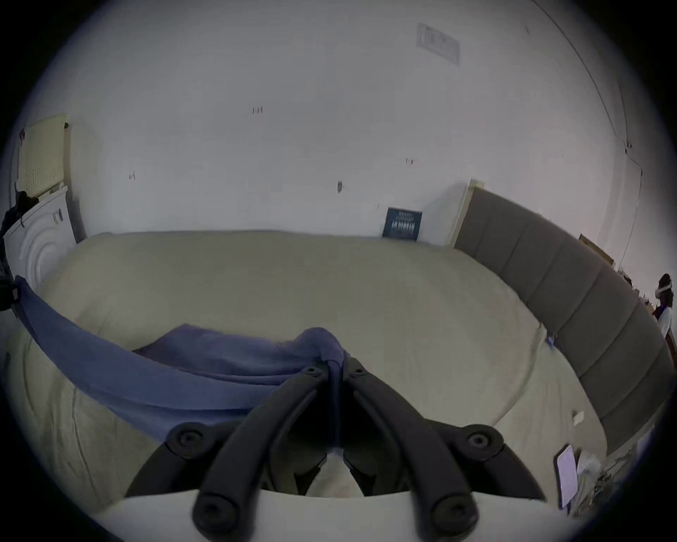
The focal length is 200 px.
In this image, the depth of pixel (474, 345) is roughly 34.8 cm.
In this image, the depth of pixel (355, 158) is roughly 69.3 cm.
In this image, the depth of pixel (416, 194) is roughly 80.1 cm.
In this image, the depth of pixel (458, 219) is roughly 83.4 cm.
